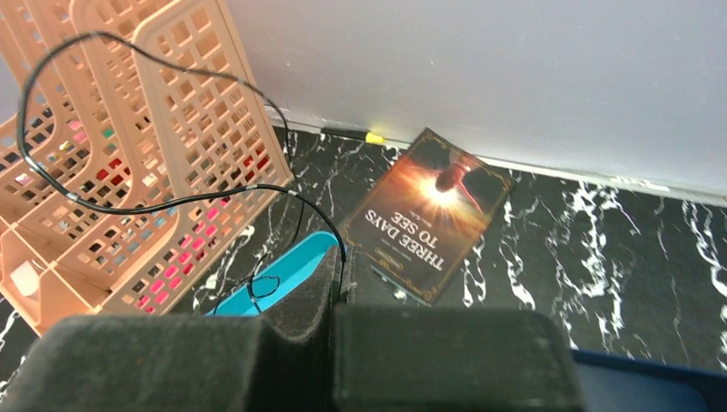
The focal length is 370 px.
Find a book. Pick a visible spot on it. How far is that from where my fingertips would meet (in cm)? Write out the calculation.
Where the fingertips would meet: at (344, 254), depth ~ 14.9 cm
Book: at (420, 219), depth ~ 46.5 cm
Forward = object depth - fingertip depth = 46.5 - 14.9 = 31.6 cm
Right of the fingertips ~ 7.8 cm
Down from the fingertips ~ -0.6 cm
Total distance = sqrt(forward**2 + right**2 + down**2) = sqrt(31.6**2 + 7.8**2 + (-0.6)**2) = 32.6 cm
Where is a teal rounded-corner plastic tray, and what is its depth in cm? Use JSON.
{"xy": [294, 266], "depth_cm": 43.3}
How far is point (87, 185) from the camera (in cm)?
45.9
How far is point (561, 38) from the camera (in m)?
0.37
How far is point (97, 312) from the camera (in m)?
0.35
